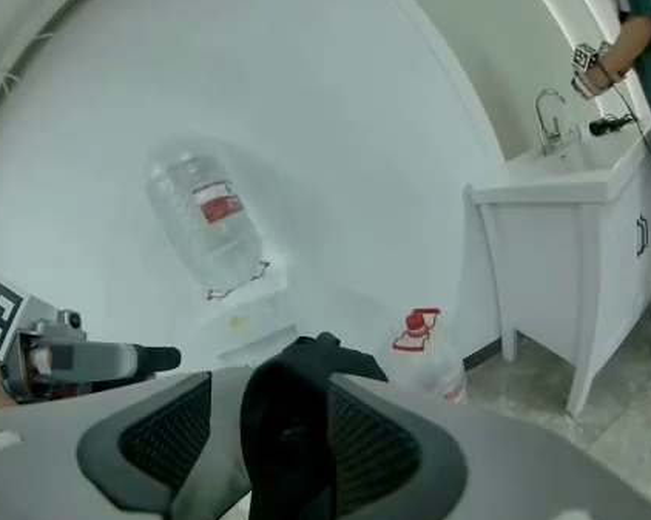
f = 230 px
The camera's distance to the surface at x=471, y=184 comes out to 0.902 m.
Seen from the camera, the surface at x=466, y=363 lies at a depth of 1.101 m.
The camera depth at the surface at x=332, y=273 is 0.907 m.
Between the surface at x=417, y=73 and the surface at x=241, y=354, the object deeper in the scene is the surface at x=417, y=73.
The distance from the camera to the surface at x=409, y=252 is 0.931 m.
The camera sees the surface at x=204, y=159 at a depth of 0.606 m.
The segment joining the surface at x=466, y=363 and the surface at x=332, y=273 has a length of 0.869 m.
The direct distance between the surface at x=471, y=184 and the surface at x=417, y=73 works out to 0.489 m.
